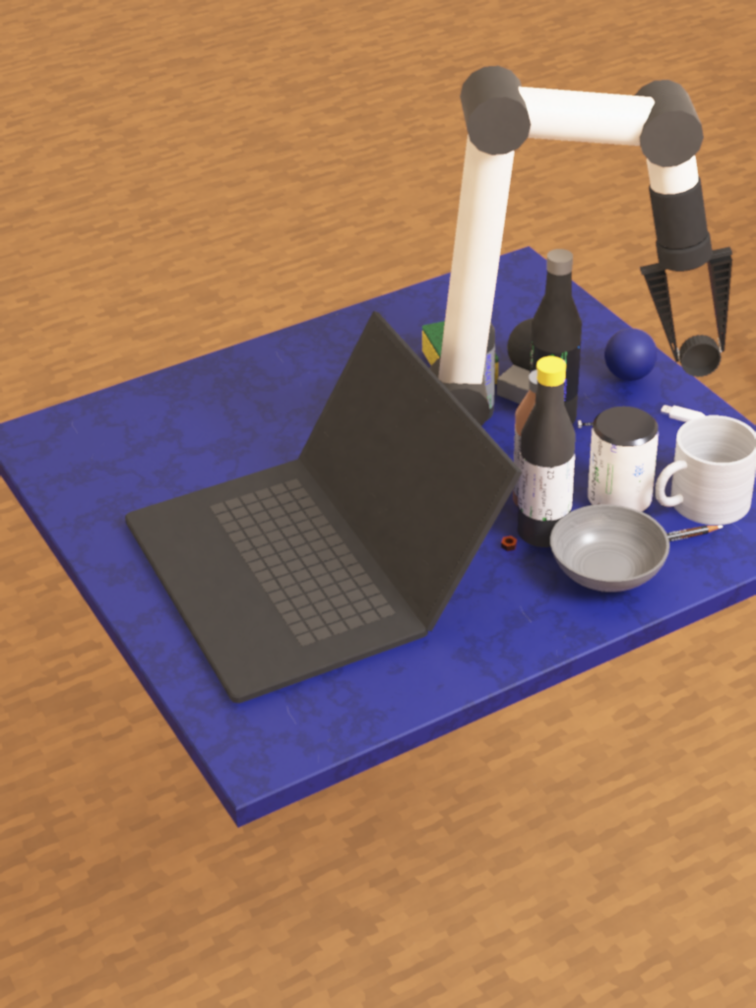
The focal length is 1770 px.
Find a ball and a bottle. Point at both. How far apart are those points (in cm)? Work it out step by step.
Ball: pixel (630, 354), depth ≈ 221.1 cm
Bottle: pixel (559, 326), depth ≈ 208.8 cm
Gap in the image plane ≈ 10.4 cm
Depth gap = 221.1 − 208.8 = 12.3 cm
Distance = √(gap in the image plane² + depth gap²) = √(10.4² + 12.3²) = 16.1 cm
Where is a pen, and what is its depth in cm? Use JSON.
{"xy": [691, 533], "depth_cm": 201.1}
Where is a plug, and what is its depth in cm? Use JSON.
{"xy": [680, 413], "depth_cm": 218.5}
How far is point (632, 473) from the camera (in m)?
2.005
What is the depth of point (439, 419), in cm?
192.6
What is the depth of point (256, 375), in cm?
228.5
